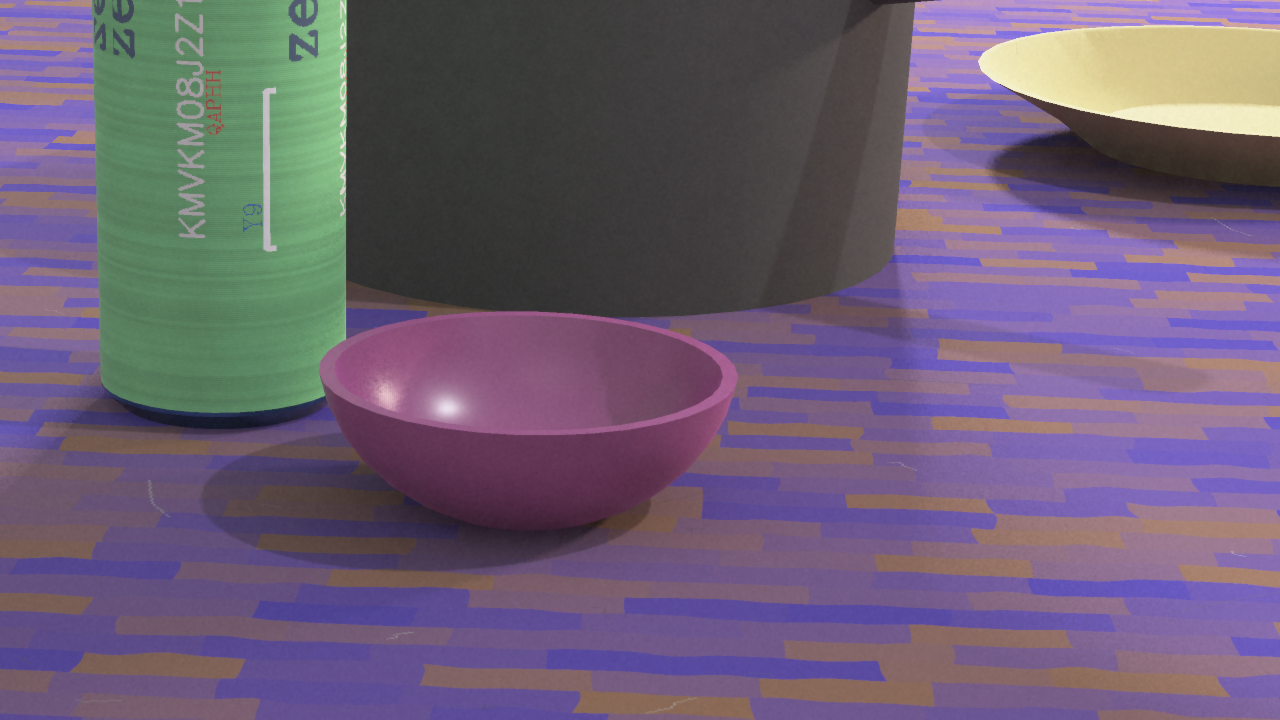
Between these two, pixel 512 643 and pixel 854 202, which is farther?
pixel 854 202

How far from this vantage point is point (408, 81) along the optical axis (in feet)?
2.30

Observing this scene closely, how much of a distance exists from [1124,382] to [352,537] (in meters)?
0.20

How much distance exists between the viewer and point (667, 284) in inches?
27.80

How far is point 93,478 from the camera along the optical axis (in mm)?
582

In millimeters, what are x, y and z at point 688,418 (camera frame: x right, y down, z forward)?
(9, 11, 545)

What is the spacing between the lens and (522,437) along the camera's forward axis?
1.744ft

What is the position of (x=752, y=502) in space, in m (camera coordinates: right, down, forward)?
(0.023, 0.029, 0.581)

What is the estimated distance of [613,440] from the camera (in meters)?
0.54

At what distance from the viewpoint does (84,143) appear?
86.9 centimetres

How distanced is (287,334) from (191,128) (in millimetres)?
49

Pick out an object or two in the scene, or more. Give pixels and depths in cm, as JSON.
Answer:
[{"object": "bowl", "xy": [527, 393], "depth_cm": 60.5}]

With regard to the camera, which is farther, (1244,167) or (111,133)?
(1244,167)

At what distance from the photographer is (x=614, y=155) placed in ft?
2.28

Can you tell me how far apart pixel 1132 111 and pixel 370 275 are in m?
0.32

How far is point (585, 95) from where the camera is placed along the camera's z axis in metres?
0.69

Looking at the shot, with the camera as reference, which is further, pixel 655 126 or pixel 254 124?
pixel 655 126

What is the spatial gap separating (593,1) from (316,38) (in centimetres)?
10.2
